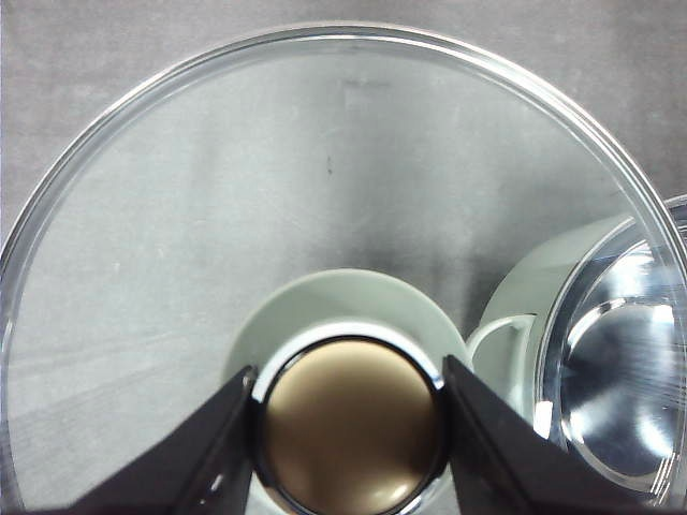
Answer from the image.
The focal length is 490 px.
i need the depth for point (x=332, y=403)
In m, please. 0.10 metres
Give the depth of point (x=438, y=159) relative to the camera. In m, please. 0.43 metres
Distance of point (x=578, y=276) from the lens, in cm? 27 centimetres
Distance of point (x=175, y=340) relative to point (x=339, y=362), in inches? 13 inches
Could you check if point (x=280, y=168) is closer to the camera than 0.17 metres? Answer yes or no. no
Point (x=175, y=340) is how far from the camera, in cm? 39 centimetres
